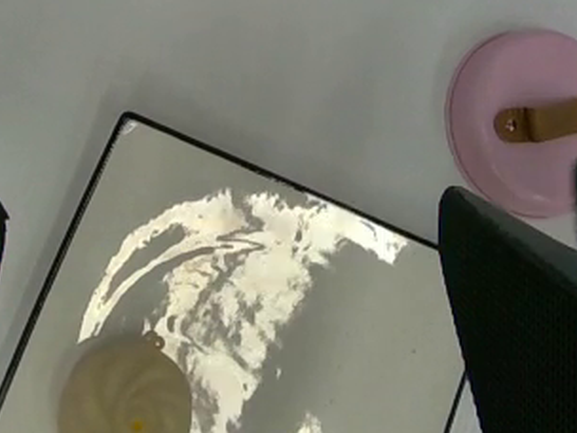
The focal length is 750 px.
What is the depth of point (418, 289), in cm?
38.6
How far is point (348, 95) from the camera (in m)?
0.406
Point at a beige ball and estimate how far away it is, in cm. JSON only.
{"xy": [124, 403], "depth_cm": 31.1}
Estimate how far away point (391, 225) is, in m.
0.401
